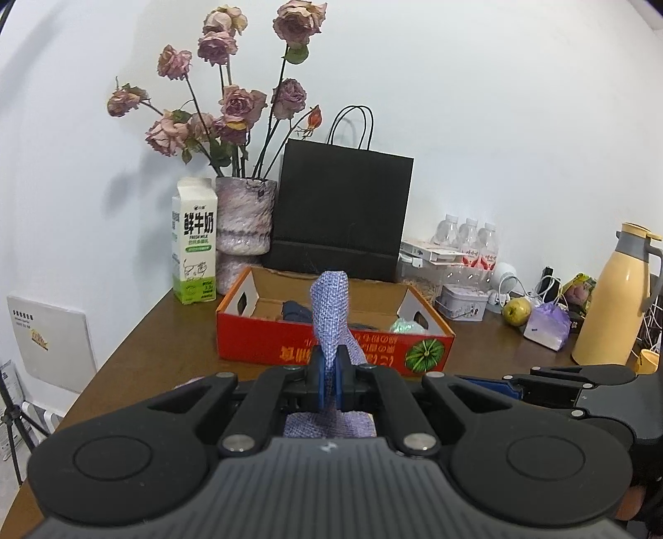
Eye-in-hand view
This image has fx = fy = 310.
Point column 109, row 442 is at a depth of 1.9 inches.
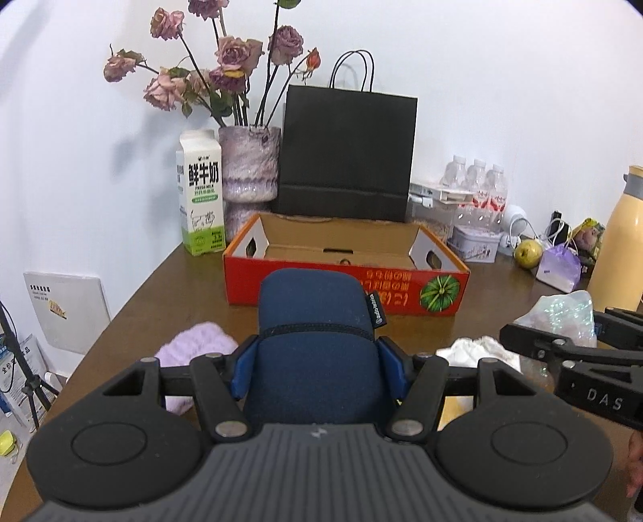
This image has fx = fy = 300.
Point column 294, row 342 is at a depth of 5.1 inches.
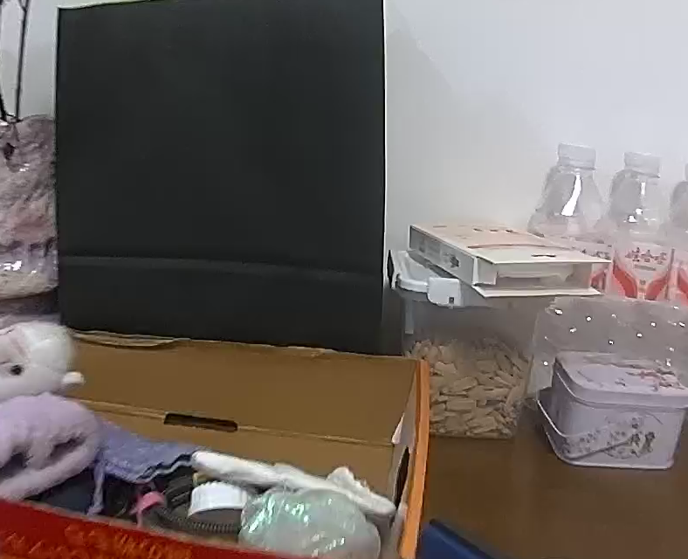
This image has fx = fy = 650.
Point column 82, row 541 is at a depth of 9.6 inches.
